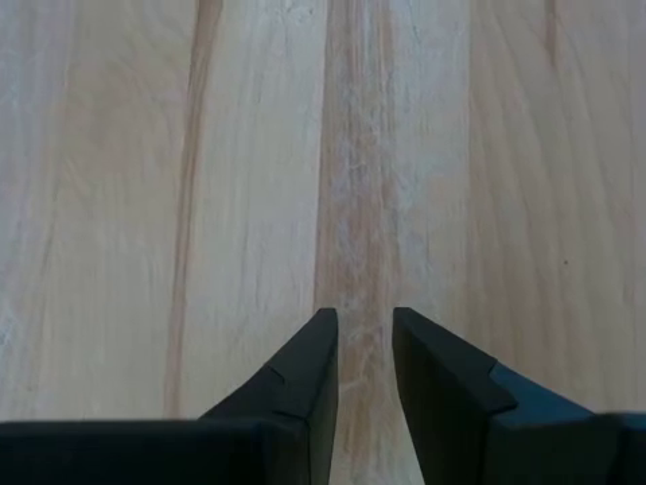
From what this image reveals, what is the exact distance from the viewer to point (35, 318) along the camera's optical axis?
14.9 cm

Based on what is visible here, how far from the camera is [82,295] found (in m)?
0.148

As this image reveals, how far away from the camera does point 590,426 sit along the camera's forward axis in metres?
0.039

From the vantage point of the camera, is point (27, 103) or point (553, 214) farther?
point (27, 103)

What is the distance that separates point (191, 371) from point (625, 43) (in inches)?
6.76

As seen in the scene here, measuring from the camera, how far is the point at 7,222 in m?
0.154

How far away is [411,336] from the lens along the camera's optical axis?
87 millimetres

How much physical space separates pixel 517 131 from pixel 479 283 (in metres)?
0.049

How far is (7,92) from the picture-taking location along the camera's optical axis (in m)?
0.160

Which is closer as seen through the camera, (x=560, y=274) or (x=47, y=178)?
(x=560, y=274)

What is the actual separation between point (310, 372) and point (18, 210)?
0.140m

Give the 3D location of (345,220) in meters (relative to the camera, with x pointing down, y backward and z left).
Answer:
(-0.007, -0.143, -0.007)

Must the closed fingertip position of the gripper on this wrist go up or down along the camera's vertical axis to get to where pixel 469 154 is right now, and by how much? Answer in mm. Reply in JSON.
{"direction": "up", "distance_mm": 49}

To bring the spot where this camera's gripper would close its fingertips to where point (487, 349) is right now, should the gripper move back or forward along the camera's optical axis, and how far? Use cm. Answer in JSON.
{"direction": "forward", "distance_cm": 2.2}

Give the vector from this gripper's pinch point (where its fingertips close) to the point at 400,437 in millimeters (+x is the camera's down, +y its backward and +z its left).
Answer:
(39, -22, -15)

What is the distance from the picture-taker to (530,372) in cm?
13.0

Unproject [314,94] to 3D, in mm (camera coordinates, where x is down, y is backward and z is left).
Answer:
(-49, -146, 3)

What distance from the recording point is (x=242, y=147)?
0.484ft

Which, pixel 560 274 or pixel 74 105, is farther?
pixel 74 105

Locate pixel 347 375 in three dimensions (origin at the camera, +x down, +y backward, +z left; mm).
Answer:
(41, -133, -8)

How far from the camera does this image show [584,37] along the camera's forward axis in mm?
138

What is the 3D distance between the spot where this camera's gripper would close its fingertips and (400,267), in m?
0.036

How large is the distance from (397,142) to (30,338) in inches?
5.61

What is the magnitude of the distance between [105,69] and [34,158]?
4.1 cm
